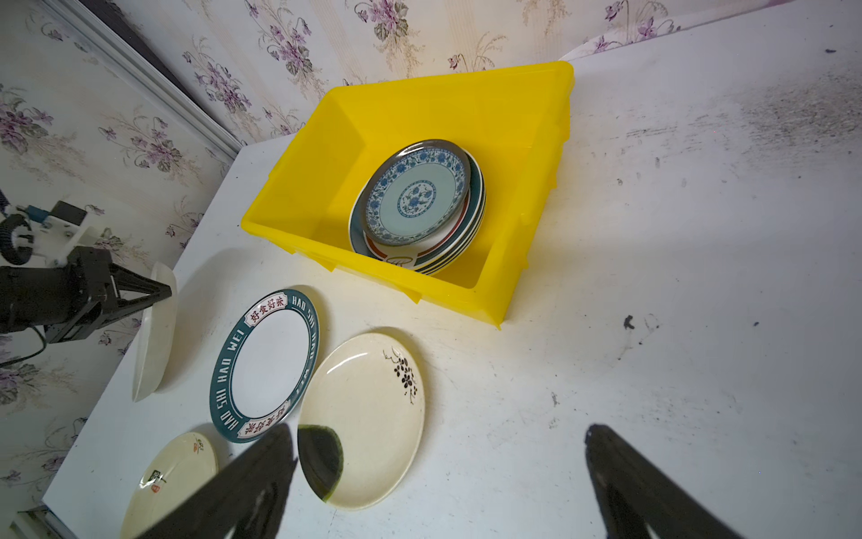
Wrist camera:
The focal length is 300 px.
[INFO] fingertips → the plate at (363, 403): 25.9 cm.
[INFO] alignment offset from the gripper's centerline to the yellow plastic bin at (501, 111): Right by 7.9 cm; up by 8.1 cm.
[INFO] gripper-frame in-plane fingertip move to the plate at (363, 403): Left by 7.6 cm; down by 18.1 cm.
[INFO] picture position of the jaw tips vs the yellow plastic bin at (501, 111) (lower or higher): Lower.
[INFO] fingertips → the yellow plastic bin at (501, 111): 34.8 cm.
